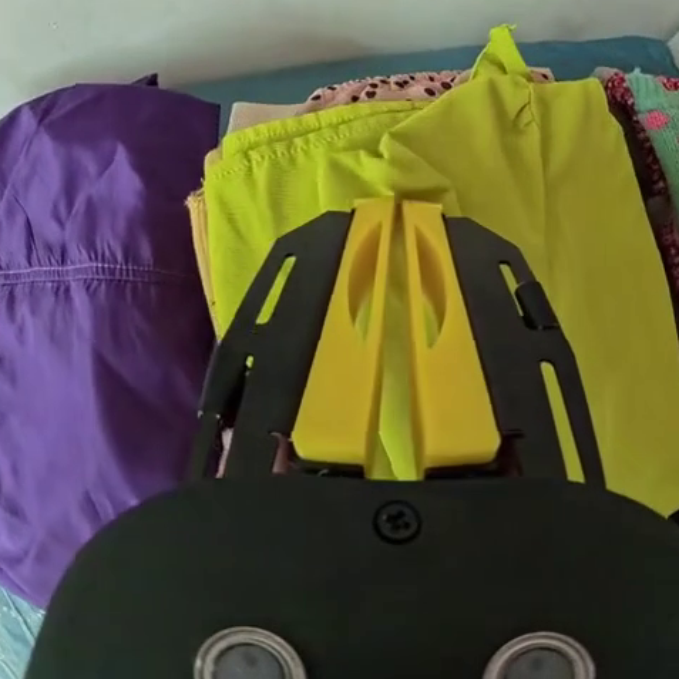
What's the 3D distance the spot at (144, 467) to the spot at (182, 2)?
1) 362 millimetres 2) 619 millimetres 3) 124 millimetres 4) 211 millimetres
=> 1)
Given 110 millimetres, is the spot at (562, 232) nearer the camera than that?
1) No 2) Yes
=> 1)
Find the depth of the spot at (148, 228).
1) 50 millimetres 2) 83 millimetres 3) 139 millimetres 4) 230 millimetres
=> 4)
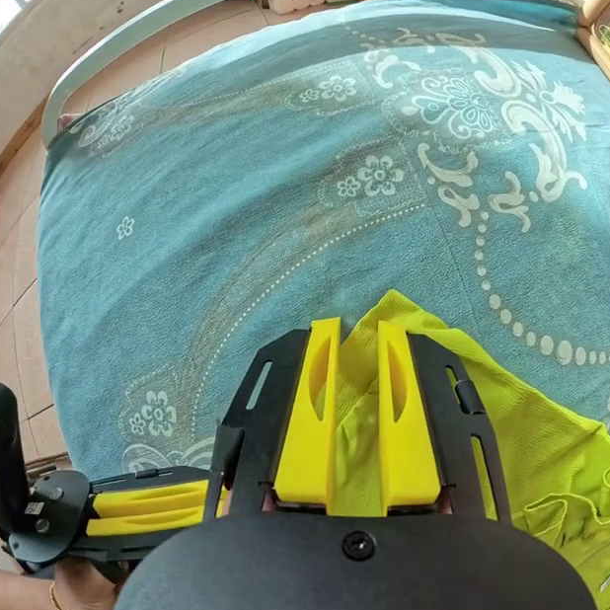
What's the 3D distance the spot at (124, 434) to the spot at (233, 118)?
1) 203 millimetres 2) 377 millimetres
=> 2)
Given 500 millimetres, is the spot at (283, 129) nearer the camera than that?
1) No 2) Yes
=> 2)
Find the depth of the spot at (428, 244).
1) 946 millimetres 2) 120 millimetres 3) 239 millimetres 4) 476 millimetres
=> 3)
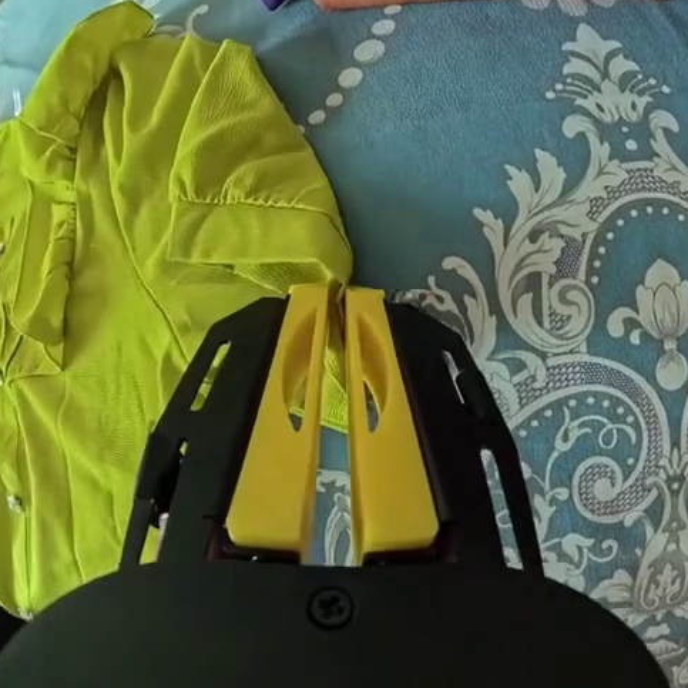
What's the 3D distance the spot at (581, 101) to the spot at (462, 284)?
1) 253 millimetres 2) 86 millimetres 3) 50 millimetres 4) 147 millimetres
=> 4)
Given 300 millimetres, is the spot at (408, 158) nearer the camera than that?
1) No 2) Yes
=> 2)
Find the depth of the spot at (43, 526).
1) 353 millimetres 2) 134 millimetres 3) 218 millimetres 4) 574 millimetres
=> 1)
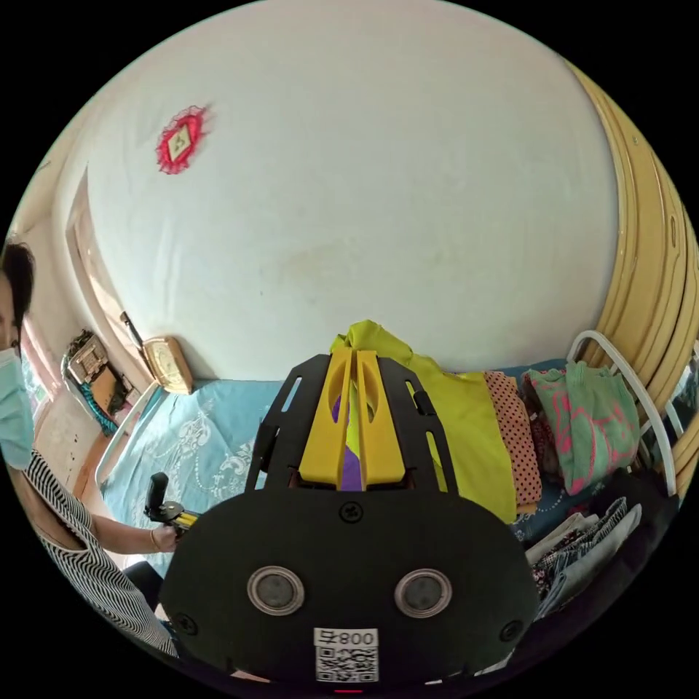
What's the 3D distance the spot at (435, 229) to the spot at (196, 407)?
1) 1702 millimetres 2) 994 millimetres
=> 1)
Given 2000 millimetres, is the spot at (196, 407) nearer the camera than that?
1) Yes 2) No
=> 1)
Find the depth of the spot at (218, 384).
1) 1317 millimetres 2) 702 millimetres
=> 1)
